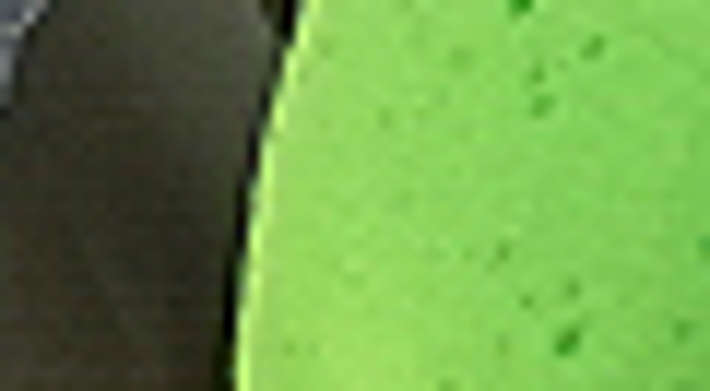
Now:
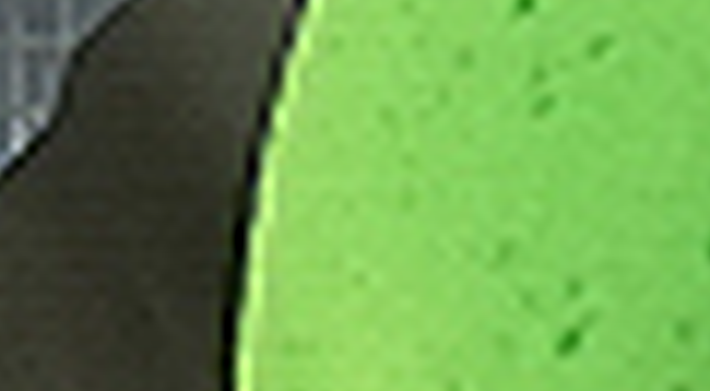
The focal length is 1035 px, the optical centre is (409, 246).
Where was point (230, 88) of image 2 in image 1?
[179, 72]
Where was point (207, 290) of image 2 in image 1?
[154, 269]
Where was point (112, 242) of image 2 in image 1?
[62, 224]
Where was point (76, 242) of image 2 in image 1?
[28, 225]
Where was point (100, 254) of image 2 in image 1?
[51, 236]
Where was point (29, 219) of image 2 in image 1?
out of view
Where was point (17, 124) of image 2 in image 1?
out of view
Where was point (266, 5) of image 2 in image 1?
out of view
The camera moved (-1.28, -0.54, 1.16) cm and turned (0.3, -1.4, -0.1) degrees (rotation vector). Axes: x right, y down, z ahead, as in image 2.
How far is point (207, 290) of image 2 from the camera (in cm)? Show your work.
Same point in image 1: (154, 269)
Lens distortion: small
Corrected for the turn = (154, 269) rotated by (-0.3, 1.4, 0.1) degrees = (181, 274)
Disparity in x = 181 - 207 = -26 px
Pixels from centre = 181 - 409 = -228 px
Depth = (focal length * move right - pixels from centre * move ahead) / disparity = (1035 * (-1.28) - (-228) * 1.16) / (-26) = (-1324.8 - (-264.48)) / (-26) = -1060.32 / (-26) = 40.8 cm
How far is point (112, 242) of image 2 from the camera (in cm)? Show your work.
Same point in image 1: (62, 224)
Lens distortion: small
Corrected for the turn = (62, 224) rotated by (-0.3, 1.4, 0.1) degrees = (90, 229)
Disparity in x = 90 - 112 = -22 px
Pixels from centre = 90 - 409 = -319 px
Depth = (focal length * move right - pixels from centre * move ahead) / disparity = (1035 * (-1.28) - (-319) * 1.16) / (-22) = (-1324.8 - (-370.04)) / (-22) = -954.76 / (-22) = 43.4 cm
